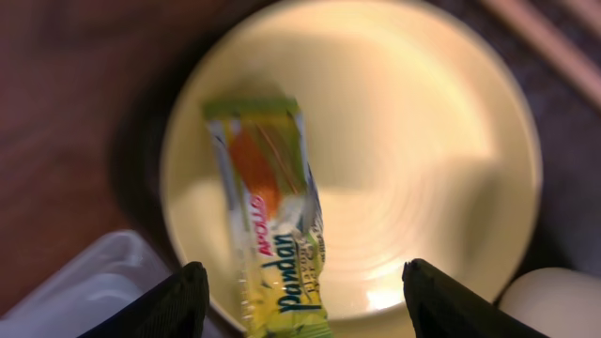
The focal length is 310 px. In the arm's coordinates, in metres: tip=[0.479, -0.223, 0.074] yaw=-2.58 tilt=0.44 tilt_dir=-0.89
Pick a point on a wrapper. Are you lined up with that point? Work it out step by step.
Wrapper: pixel (268, 225)
Going straight down, the gripper lands at: (308, 229)
Gap right in the picture ≈ -0.021 m
Gap up in the picture ≈ 0.002 m
Picture right, in the arm's axes = (cos(yaw), sin(yaw)) = (cos(-2.58), sin(-2.58)) = (-0.846, -0.533)
Picture up, in the arm's axes = (-sin(yaw), cos(yaw)) = (0.533, -0.846)
Move = gap right × picture right + gap up × picture up = -0.021 × (-0.846, -0.533) + 0.002 × (0.533, -0.846) = (0.019, 0.010) m
Target = tip + move = (0.479, -0.223) + (0.019, 0.010) = (0.498, -0.213) m
Length of the move = √(0.019² + 0.010²) = 0.021 m
Lined up (within 0.02 m)? 0.021 ≥ 0.02, so no
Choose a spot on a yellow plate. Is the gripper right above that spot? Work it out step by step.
Yellow plate: pixel (423, 169)
Going straight down, the gripper lands at: (308, 229)
Gap right in the picture ≈ 0.063 m
Gap up in the picture ≈ 0.032 m
Picture right, in the arm's axes = (cos(yaw), sin(yaw)) = (cos(-2.58), sin(-2.58)) = (-0.846, -0.533)
Picture up, in the arm's axes = (-sin(yaw), cos(yaw)) = (0.533, -0.846)
Move = gap right × picture right + gap up × picture up = 0.063 × (-0.846, -0.533) + 0.032 × (0.533, -0.846) = (-0.036, -0.061) m
Target = tip + move = (0.479, -0.223) + (-0.036, -0.061) = (0.443, -0.284) m
Length of the move = √((-0.036)² + (-0.061)²) = 0.071 m
Lined up (within 0.02 m)? 0.071 ≥ 0.02, so no
